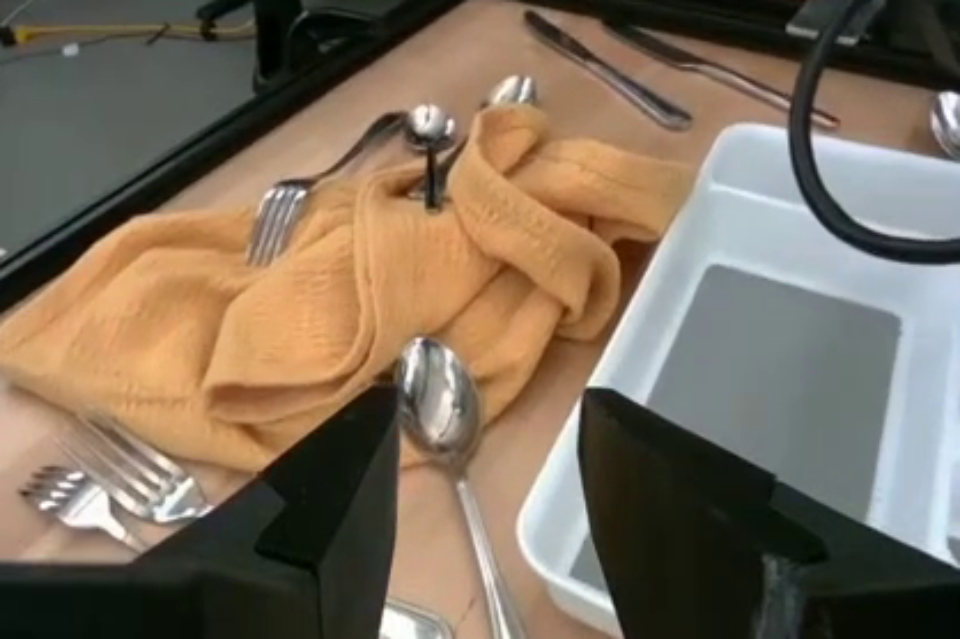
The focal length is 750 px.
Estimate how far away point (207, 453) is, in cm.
33.8
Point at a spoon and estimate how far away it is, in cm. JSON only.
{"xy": [442, 396], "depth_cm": 34.1}
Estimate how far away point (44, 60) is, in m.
3.223
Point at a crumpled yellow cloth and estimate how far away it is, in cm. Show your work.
Position in the image: (352, 293)
Edge pixels: (50, 401), (681, 205)
Span in pixels = √((681 − 50)² + (401 − 205)²) = 661 px
Real span ≈ 32.5 cm
Distance from the camera = focal length × real span ÷ span in pixels = 750 × 32.5 ÷ 661 = 36.9 cm
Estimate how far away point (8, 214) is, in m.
2.342
